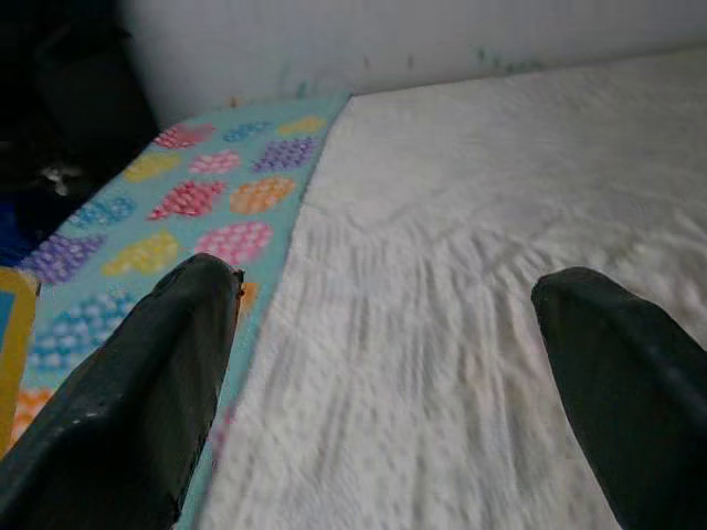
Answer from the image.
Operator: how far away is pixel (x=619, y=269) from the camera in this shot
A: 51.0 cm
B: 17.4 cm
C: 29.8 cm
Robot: A
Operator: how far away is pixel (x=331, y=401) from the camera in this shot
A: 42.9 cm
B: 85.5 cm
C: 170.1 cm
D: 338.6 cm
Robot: A
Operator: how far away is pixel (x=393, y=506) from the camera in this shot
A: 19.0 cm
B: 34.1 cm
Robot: B
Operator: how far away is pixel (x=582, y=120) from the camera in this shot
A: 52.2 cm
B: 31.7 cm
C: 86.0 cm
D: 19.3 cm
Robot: C
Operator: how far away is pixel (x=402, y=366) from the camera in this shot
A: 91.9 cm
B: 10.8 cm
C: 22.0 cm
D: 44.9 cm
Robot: D
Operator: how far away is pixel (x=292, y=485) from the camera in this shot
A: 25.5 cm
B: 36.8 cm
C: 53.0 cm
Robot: B
